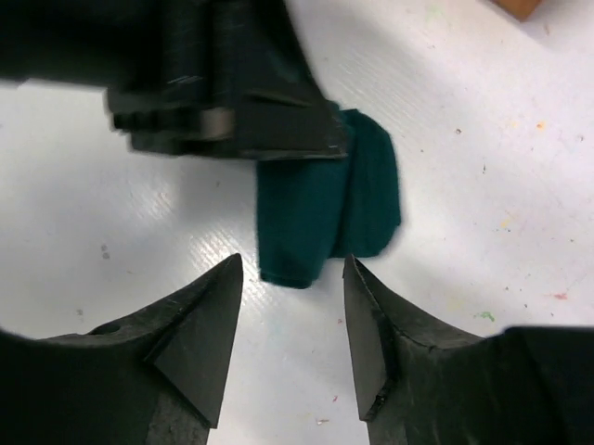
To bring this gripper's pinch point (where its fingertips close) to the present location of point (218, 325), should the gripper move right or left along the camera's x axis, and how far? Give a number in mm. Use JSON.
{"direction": "left", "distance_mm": 21}

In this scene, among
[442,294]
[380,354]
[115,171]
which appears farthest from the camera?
[115,171]

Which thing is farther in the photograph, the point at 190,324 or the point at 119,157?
the point at 119,157

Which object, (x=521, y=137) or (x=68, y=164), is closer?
(x=521, y=137)

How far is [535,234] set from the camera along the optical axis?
195 mm

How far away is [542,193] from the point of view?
0.20 metres

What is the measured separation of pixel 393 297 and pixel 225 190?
0.15 meters

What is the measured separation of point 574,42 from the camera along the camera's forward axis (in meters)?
0.20

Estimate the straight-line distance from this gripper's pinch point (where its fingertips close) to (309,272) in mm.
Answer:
40

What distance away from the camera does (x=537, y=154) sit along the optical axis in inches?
7.78

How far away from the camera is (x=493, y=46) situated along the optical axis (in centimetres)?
20.5

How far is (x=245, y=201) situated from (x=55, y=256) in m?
0.13

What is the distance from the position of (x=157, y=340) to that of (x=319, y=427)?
168 millimetres

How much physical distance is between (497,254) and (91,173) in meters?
0.25

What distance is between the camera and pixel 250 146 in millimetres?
133

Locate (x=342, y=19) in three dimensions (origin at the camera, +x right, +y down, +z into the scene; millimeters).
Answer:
(23, -122, 218)

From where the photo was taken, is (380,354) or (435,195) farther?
(435,195)

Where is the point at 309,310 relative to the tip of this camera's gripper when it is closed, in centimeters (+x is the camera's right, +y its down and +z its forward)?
(0.8, 3.3, 5.9)

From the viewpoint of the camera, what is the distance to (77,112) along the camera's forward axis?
23.8 centimetres

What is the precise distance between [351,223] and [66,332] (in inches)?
7.55

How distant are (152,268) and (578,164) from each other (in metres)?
0.25

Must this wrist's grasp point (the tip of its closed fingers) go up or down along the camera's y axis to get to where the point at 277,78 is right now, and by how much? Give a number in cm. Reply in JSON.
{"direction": "up", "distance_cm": 7.5}

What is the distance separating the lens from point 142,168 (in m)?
0.23

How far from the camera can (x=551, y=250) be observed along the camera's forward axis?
193mm

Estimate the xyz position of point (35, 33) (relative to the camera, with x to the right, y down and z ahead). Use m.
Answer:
(-0.070, -0.049, 0.094)

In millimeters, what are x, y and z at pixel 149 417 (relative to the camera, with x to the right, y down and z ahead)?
(-29, 37, 67)

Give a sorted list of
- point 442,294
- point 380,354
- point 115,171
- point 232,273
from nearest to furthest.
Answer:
point 380,354 → point 232,273 → point 442,294 → point 115,171
